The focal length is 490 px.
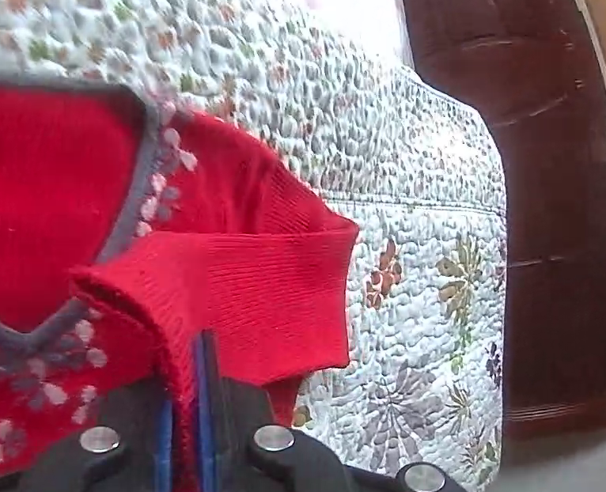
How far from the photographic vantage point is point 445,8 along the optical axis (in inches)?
41.65

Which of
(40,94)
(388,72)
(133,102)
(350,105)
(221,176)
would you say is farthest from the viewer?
(388,72)

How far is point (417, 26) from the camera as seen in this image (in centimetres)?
108.1

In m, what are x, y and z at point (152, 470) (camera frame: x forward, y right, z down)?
(0.072, -0.023, 0.038)

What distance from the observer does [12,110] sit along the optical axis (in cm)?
19.2

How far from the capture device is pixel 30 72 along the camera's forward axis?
197 mm

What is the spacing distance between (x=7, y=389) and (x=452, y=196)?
1.854 feet

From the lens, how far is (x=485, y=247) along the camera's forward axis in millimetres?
705

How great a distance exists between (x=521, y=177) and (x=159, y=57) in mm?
989

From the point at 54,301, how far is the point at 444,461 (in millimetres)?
602

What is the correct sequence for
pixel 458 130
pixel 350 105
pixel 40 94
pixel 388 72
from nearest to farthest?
pixel 40 94, pixel 350 105, pixel 388 72, pixel 458 130

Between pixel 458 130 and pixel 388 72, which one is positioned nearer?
pixel 388 72

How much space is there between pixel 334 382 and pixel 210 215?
0.239 m

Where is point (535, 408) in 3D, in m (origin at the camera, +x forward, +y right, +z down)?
(1.061, 0.591, 0.393)

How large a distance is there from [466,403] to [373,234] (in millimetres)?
340

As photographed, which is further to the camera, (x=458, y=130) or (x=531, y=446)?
(x=531, y=446)

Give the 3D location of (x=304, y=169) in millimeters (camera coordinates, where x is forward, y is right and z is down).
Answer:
(393, 2, -61)

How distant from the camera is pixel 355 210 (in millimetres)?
487

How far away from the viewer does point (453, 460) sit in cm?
65.1

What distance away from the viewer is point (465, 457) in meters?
0.674

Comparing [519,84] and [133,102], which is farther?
[519,84]

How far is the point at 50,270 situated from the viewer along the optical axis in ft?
0.722

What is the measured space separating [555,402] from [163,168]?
114.0 centimetres
